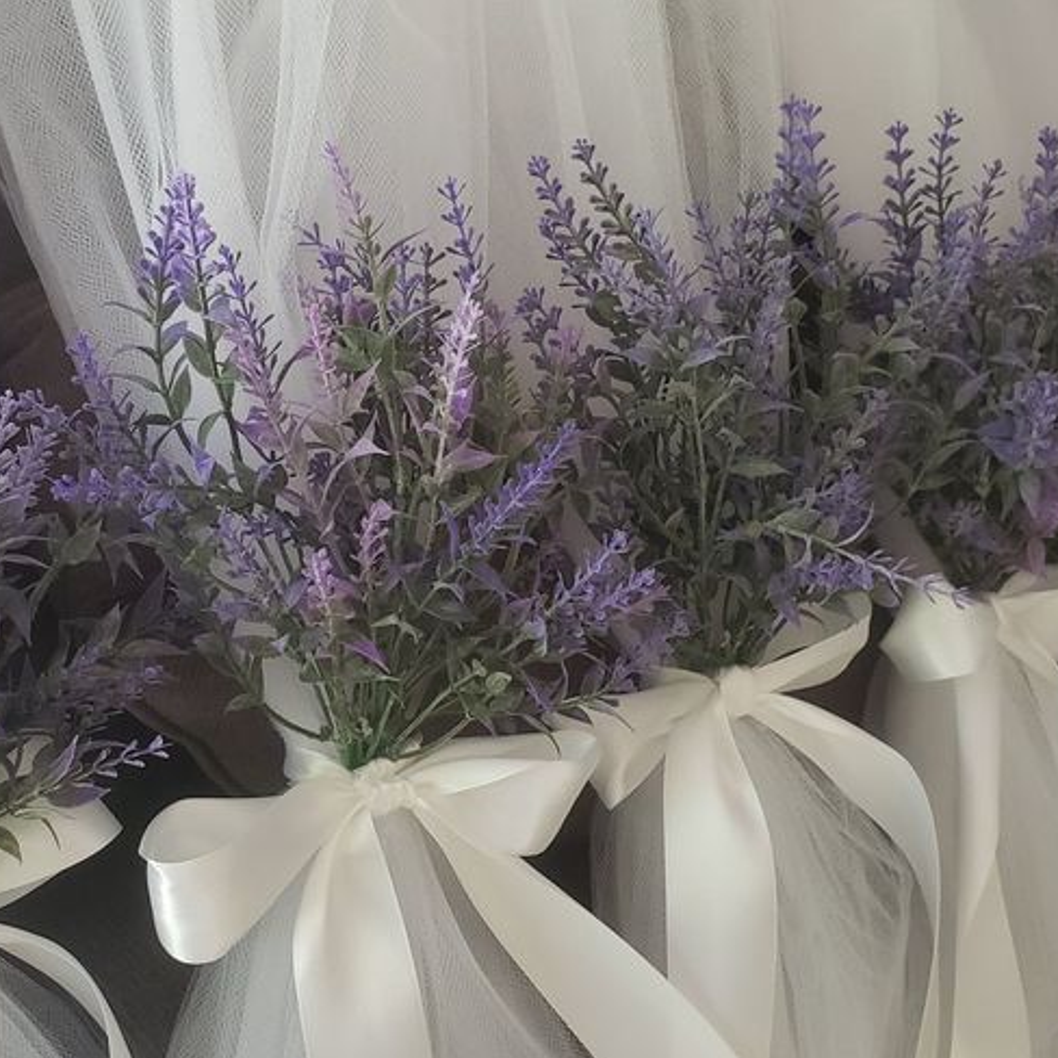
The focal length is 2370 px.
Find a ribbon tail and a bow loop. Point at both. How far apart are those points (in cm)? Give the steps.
Ribbon tail: at (965, 989), depth: about 124.3 cm
Bow loop: at (727, 690), depth: about 116.2 cm
Offset across the image: about 21.2 cm
Depth offset = 124.3 - 116.2 = 8.1 cm
Straight-line distance = sqrt(offset across the image^2 + depth offset^2) = sqrt(21.2^2 + 8.1^2) = 22.7 cm
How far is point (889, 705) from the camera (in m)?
1.29
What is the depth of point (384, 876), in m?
1.08
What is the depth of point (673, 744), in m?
1.16
